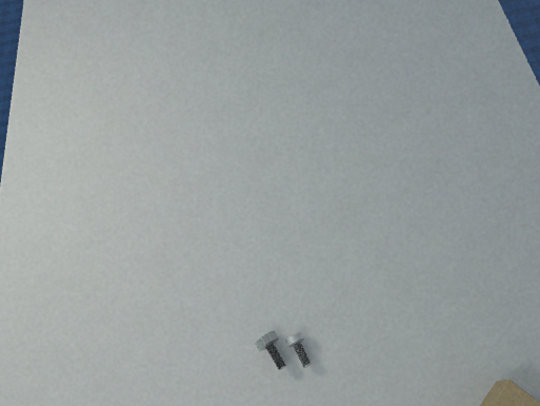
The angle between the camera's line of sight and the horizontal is 65 deg.
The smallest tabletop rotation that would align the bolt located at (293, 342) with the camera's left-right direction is 64 deg.
